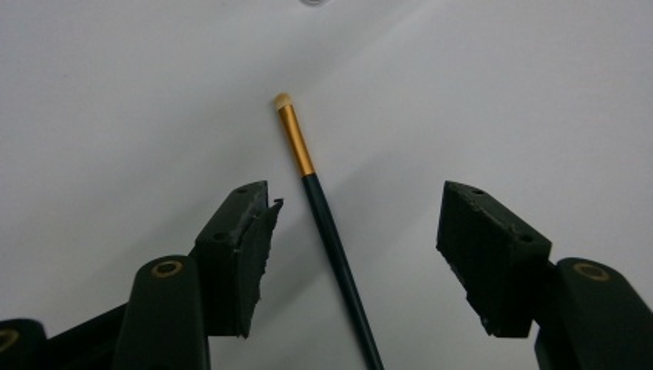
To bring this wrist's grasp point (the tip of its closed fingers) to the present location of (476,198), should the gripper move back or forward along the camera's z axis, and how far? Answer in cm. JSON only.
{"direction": "back", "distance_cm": 2.4}

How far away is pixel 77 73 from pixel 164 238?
97 mm

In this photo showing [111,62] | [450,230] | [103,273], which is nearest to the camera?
[450,230]

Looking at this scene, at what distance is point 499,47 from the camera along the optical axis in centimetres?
18.6

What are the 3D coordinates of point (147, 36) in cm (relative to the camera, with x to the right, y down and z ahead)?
(-9.5, -7.8, 17.5)

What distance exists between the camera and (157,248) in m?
0.150

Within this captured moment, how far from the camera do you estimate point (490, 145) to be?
172mm

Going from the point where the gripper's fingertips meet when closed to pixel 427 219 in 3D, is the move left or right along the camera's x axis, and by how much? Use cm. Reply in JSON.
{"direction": "right", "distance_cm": 3.9}

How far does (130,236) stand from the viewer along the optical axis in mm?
151

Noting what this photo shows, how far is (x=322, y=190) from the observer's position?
0.160 meters

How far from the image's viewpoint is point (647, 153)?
0.176 m

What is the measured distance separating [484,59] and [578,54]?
5.6 centimetres

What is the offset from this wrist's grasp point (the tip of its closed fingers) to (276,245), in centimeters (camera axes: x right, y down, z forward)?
(-3.3, 2.0, 4.1)

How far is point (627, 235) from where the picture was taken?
16.6 centimetres

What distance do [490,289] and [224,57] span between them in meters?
0.162

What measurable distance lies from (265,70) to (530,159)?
0.145 metres

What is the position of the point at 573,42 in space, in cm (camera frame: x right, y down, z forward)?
(14.1, -8.2, 19.0)

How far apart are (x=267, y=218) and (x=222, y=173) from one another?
0.072 m

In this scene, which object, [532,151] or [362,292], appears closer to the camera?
[362,292]

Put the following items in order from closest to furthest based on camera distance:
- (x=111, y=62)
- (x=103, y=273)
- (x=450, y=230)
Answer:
(x=450, y=230) → (x=103, y=273) → (x=111, y=62)

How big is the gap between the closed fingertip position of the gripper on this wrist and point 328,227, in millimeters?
44

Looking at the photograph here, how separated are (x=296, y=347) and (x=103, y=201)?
110 millimetres

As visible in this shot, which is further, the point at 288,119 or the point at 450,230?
the point at 288,119

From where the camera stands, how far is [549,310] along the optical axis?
64 mm

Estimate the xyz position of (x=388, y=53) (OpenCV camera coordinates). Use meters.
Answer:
(0.034, -0.072, 0.181)

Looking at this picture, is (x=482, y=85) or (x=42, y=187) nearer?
(x=42, y=187)

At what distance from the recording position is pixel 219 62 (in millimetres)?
174
